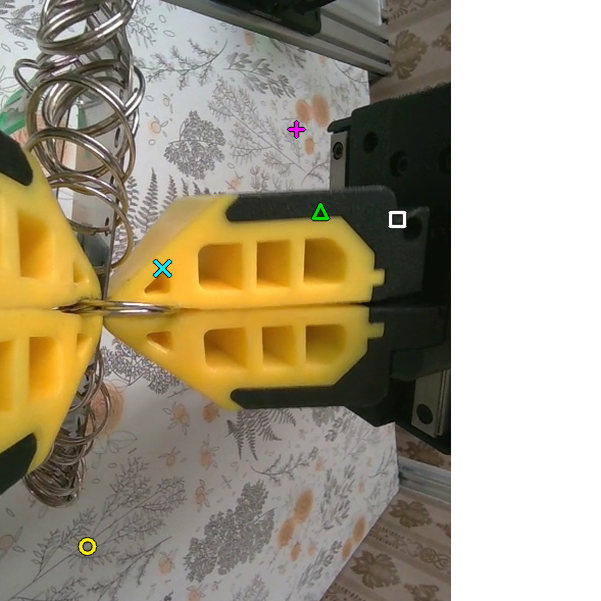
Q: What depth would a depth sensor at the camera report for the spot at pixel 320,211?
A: Approx. 8.8 cm
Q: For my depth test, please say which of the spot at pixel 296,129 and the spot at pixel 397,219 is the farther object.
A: The spot at pixel 296,129
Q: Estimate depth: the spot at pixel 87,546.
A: Approx. 29.7 cm
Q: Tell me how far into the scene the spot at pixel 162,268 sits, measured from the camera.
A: Approx. 8.8 cm
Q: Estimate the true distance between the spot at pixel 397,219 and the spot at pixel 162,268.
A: Approx. 5.5 cm
